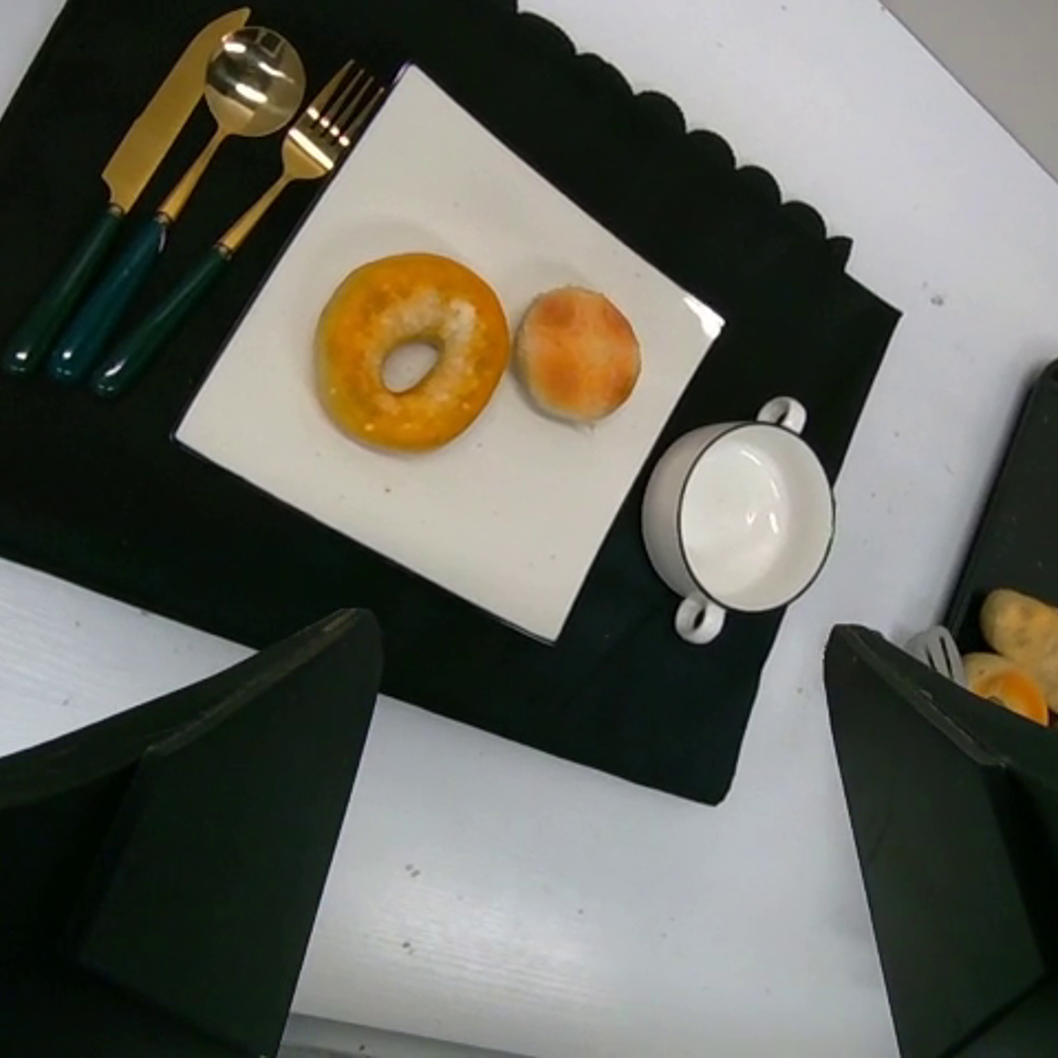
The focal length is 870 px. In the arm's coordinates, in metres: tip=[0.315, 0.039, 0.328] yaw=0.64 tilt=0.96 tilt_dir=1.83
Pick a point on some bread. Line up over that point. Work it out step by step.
Bread: pixel (576, 347)
Where the gripper would land: (326, 558)
Gap right in the picture: about 0.112 m
Gap up in the picture: about 0.106 m
Picture right, in the arm's axes = (cos(yaw), sin(yaw)) = (cos(0.64), sin(0.64)) = (0.802, 0.597)
Picture up, in the arm's axes = (-sin(yaw), cos(yaw)) = (-0.597, 0.802)
Move = gap right * picture right + gap up * picture up = 0.112 * (0.802, 0.597) + 0.106 * (-0.597, 0.802) = (0.027, 0.152) m
Goal = tip + move = (0.315, 0.039) + (0.027, 0.152) = (0.342, 0.191) m
Length of the move = sqrt(0.027^2 + 0.152^2) = 0.154 m
Lined up to begin with (within 0.02 m)? 0.154 >= 0.02, so no
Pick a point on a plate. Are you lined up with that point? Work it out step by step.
Plate: pixel (503, 516)
Where the gripper would land: (326, 558)
Gap right in the picture: about 0.088 m
Gap up in the picture: about 0.022 m
Picture right, in the arm's axes = (cos(yaw), sin(yaw)) = (cos(0.64), sin(0.64)) = (0.802, 0.597)
Picture up, in the arm's axes = (-sin(yaw), cos(yaw)) = (-0.597, 0.802)
Move = gap right * picture right + gap up * picture up = 0.088 * (0.802, 0.597) + 0.022 * (-0.597, 0.802) = (0.057, 0.070) m
Goal = tip + move = (0.315, 0.039) + (0.057, 0.070) = (0.372, 0.109) m
Length of the move = sqrt(0.057^2 + 0.070^2) = 0.090 m
Lined up (within 0.02 m)? 0.090 >= 0.02, so no
